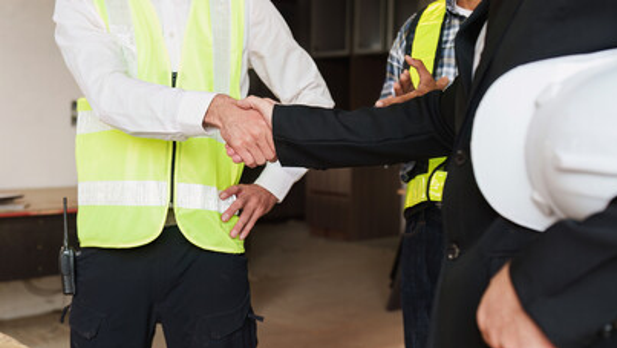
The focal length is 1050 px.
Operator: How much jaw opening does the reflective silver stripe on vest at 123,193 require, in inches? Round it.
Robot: 2 in
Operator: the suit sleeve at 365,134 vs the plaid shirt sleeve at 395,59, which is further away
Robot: the plaid shirt sleeve
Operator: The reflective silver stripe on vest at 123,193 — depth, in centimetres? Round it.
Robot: 216 cm
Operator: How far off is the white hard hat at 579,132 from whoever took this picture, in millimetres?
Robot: 1419 mm
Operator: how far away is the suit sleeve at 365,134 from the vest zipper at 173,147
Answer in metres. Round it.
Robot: 0.51 m
